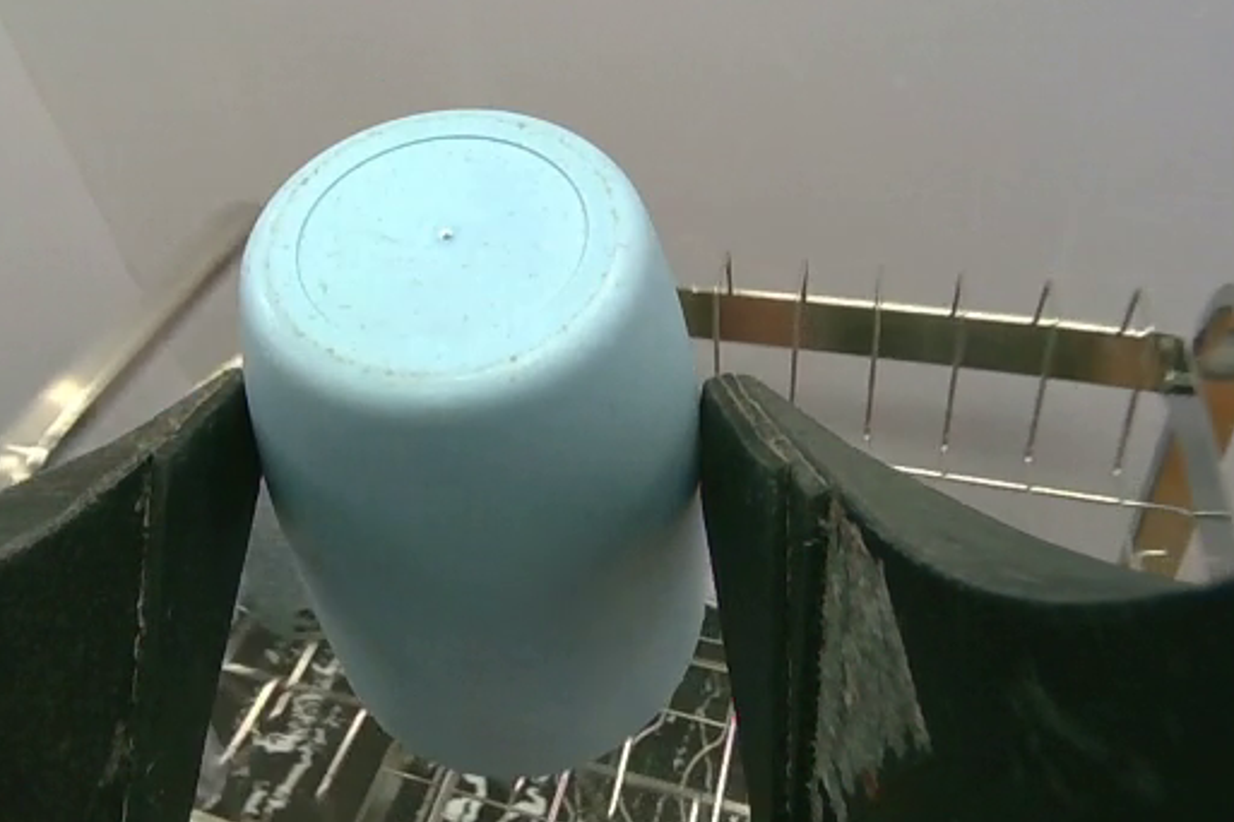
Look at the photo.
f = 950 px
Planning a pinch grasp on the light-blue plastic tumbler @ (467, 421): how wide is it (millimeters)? About 58 millimeters
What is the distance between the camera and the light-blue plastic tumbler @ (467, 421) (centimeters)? About 10.4 centimeters
